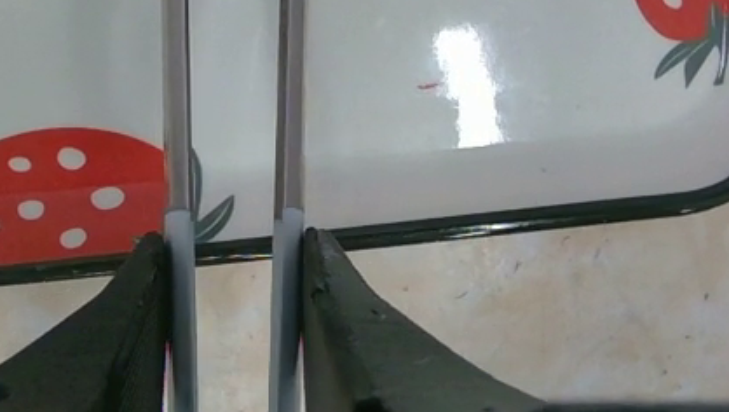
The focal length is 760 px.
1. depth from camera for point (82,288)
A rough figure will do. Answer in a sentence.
The camera is separated from point (82,288) by 9in.
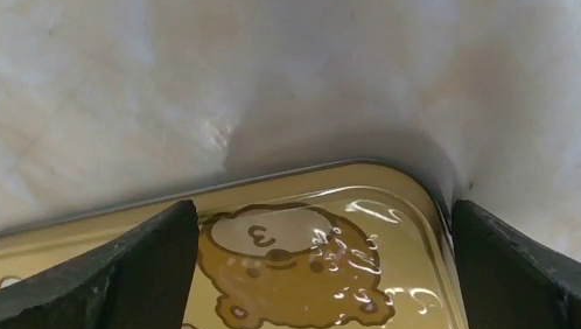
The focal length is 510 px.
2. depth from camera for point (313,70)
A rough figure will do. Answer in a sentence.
The camera is separated from point (313,70) by 5in.
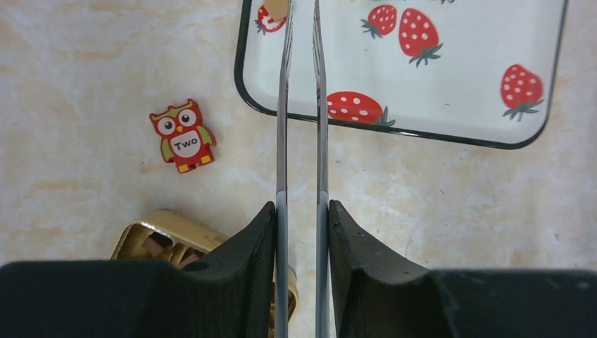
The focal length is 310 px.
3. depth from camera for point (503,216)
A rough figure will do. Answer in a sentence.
The camera is separated from point (503,216) by 14in.
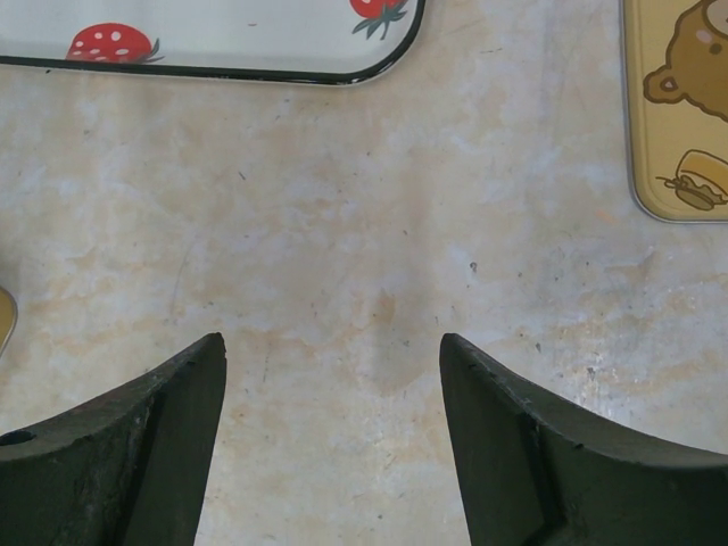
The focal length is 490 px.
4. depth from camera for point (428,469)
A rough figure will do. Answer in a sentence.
The camera is separated from point (428,469) by 11in.
